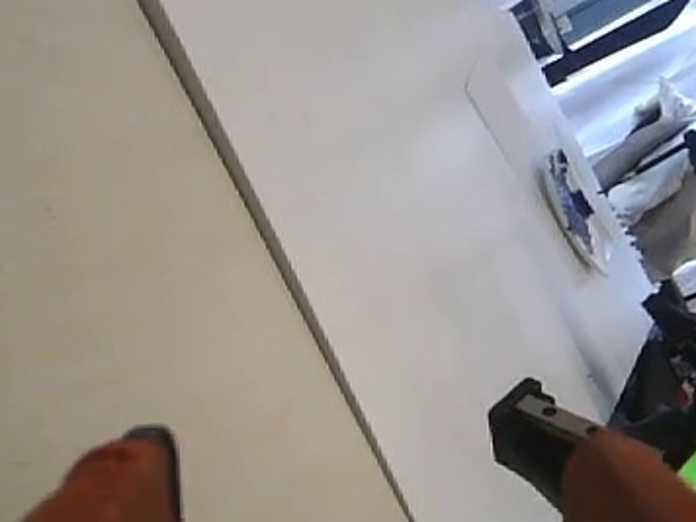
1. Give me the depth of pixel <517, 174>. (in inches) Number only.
65.9
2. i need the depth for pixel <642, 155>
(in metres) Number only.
2.887
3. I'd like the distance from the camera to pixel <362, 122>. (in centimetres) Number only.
113.2
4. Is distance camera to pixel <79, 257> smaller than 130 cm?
Yes
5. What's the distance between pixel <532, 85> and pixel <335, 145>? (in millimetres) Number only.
1252
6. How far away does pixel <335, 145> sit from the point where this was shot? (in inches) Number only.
40.6
